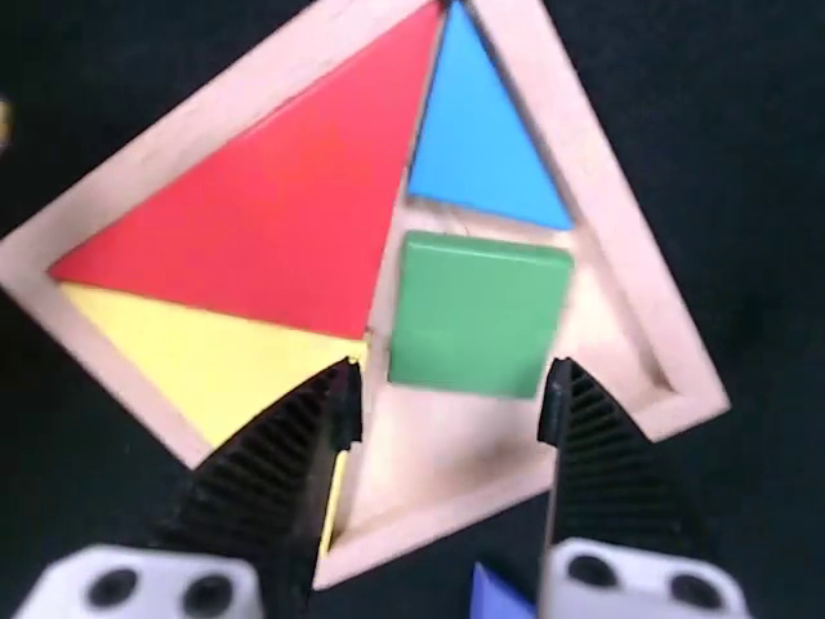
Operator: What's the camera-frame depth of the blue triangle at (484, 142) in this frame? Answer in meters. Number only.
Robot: 0.125
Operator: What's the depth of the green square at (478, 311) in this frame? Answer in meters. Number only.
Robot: 0.138
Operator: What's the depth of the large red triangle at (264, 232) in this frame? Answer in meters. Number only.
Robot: 0.132
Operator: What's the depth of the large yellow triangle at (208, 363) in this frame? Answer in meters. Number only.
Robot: 0.145
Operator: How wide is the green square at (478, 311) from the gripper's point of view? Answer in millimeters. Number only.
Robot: 39
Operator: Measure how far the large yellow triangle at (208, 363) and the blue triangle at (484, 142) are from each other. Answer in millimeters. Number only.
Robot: 84
